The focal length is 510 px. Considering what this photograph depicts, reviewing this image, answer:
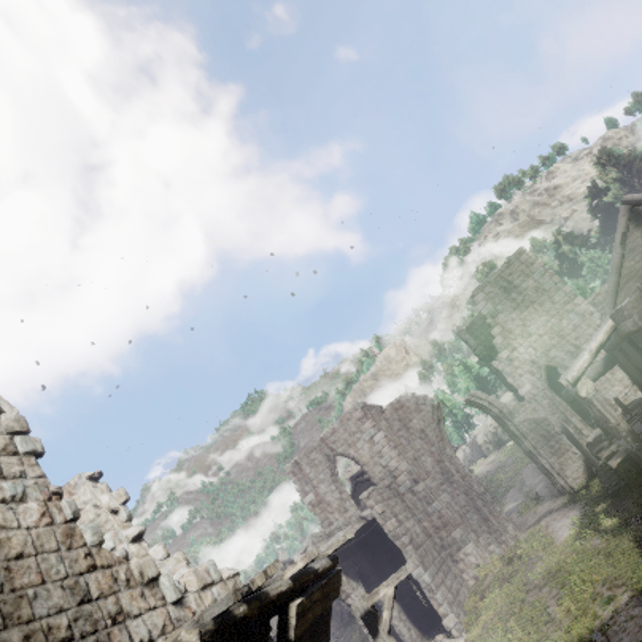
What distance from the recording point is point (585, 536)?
19066 mm

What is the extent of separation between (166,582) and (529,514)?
23.7 m

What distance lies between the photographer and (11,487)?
26.2 ft

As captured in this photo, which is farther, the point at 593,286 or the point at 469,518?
the point at 593,286

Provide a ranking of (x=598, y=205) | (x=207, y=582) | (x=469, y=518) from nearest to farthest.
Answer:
(x=207, y=582) < (x=469, y=518) < (x=598, y=205)

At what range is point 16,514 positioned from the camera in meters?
7.74

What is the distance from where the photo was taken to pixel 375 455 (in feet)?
94.7

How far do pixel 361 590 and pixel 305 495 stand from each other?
6844 mm

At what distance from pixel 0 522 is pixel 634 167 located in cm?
6431

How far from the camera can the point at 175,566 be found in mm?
11560

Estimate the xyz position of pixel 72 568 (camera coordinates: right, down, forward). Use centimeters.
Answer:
(-353, 351, 789)

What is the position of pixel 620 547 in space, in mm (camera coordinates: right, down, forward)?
(9587, 7121, 16093)

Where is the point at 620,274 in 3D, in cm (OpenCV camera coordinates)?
(1219, -195, 1968)

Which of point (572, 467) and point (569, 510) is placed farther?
point (572, 467)

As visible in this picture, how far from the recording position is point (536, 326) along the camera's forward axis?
90.1ft

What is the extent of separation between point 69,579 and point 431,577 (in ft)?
59.3

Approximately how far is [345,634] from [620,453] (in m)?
42.2

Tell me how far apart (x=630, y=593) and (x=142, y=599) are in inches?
486

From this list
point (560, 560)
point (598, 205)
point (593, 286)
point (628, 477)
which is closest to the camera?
point (560, 560)

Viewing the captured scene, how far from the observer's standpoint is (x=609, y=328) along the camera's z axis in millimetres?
15529

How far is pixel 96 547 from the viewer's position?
28.0 ft

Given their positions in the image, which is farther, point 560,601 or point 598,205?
point 598,205

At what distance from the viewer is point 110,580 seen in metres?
8.31
